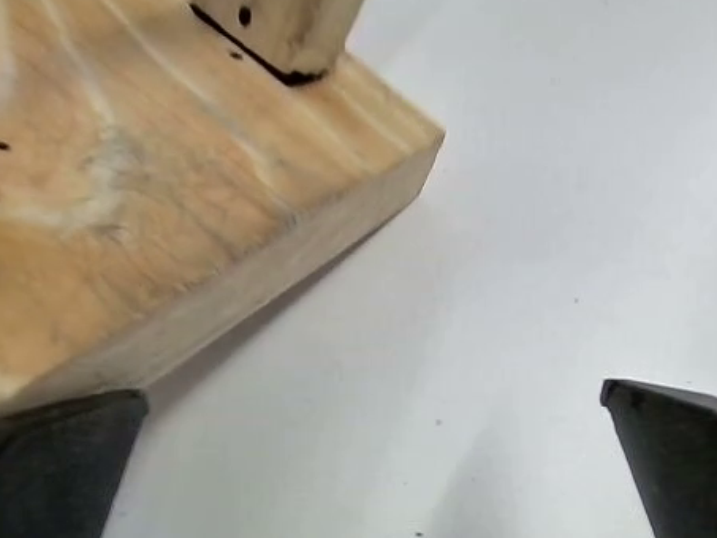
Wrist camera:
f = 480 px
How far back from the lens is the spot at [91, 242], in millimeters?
Roughly 96 millimeters from the viewpoint.

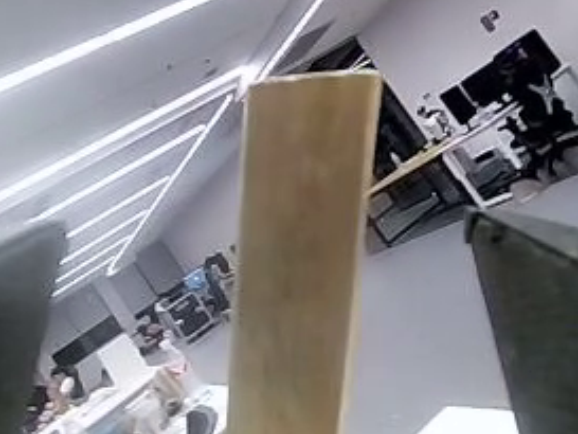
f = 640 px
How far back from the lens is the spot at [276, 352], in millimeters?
Roughly 100 millimeters from the viewpoint.

